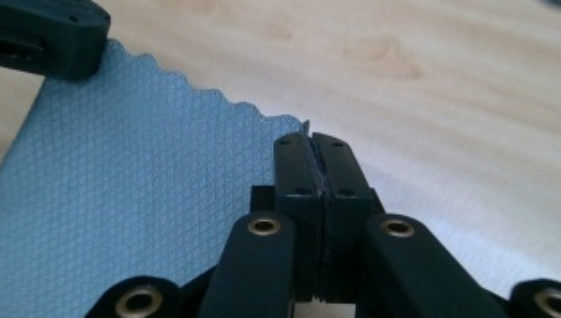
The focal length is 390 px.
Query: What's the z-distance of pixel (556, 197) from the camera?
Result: 14.4cm
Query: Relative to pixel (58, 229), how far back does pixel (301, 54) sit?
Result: 7.5cm
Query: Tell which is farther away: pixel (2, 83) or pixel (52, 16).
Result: Pixel (2, 83)
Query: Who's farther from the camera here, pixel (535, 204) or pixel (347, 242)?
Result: Pixel (535, 204)
